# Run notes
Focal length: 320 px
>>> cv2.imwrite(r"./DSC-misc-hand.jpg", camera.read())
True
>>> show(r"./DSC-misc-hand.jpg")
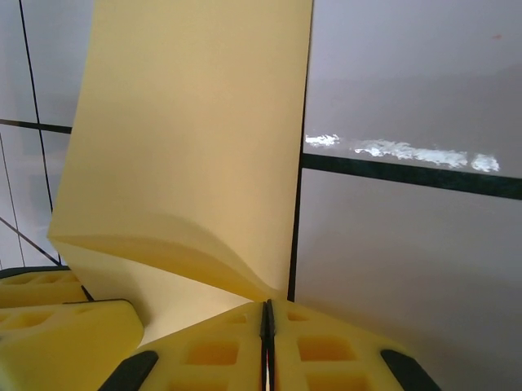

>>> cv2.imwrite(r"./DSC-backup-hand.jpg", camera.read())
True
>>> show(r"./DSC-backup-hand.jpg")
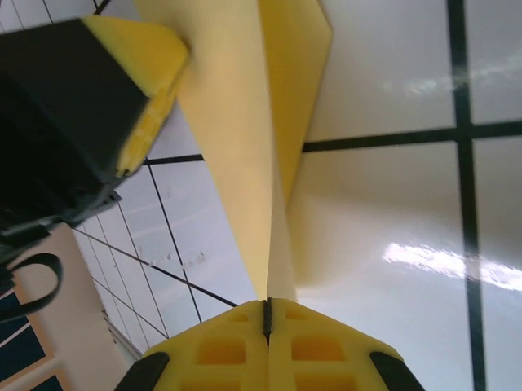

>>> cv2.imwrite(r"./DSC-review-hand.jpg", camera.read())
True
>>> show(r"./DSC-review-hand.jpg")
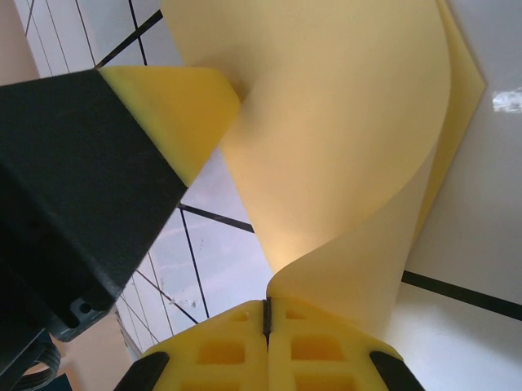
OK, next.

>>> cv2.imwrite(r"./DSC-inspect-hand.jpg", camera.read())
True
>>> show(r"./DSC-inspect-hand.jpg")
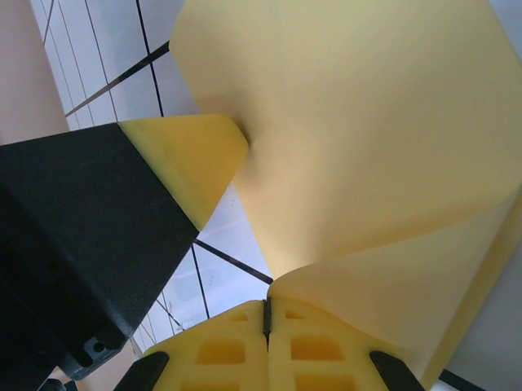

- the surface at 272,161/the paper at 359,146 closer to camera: paper at 359,146
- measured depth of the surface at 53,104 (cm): 49.8
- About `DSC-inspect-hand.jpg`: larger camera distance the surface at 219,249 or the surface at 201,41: surface at 219,249
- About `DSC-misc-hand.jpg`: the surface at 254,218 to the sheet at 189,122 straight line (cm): 4.0
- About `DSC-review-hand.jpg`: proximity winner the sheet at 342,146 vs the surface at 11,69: sheet at 342,146
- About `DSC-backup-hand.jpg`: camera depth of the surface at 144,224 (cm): 28.4
